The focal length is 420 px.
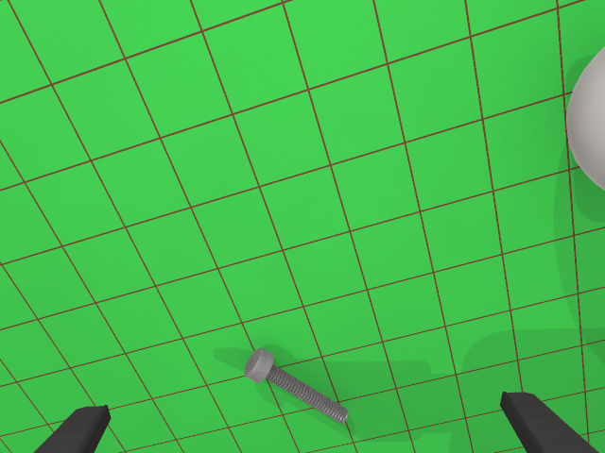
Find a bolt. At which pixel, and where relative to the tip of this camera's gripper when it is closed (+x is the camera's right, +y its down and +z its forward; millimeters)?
(294,385), offset (-3, 6, 28)

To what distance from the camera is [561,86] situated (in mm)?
101

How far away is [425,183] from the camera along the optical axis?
4.34 inches

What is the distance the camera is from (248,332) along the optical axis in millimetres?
129

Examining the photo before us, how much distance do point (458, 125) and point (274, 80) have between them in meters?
0.05

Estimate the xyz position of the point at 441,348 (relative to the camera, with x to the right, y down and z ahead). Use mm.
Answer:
(43, 38, 131)

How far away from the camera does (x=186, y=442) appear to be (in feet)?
0.48

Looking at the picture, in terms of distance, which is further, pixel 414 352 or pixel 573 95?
pixel 414 352

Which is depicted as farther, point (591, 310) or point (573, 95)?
point (591, 310)

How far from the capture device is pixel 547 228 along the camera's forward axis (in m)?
0.12

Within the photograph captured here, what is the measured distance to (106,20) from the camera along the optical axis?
96mm

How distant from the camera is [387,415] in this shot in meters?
0.14

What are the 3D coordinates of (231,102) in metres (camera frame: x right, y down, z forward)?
(-0.017, -0.030, 0.103)

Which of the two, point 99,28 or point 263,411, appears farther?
point 263,411

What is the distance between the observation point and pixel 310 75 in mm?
100

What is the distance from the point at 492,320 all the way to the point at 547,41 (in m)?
0.08

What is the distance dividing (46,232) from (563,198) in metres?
0.14

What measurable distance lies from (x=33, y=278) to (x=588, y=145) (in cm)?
14.3
